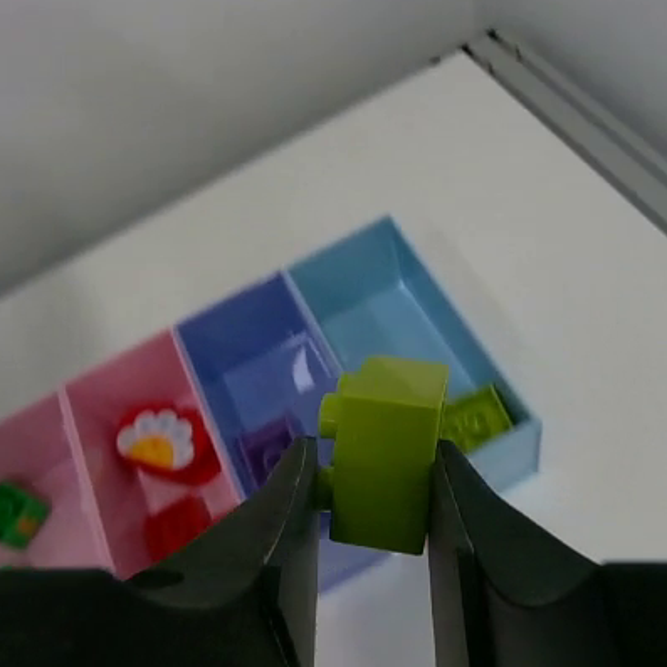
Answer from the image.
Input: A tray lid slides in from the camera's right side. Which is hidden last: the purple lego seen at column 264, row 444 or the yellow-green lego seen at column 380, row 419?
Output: the purple lego
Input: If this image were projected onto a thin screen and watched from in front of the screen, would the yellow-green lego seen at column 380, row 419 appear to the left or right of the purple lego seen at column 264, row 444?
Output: right
